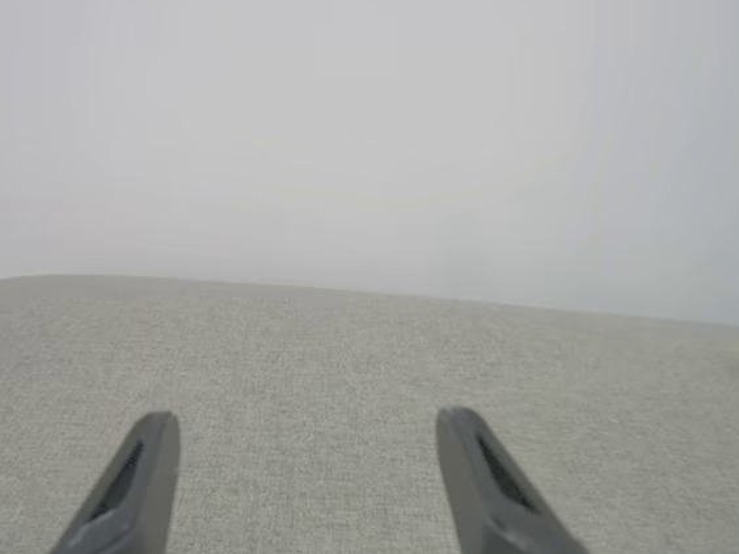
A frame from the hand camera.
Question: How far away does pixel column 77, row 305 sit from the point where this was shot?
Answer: 44.4 cm.

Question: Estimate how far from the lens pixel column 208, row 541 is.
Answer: 25.6 cm.

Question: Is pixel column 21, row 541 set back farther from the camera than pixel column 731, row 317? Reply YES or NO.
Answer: NO.

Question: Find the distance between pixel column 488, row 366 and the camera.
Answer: 39.9 cm.

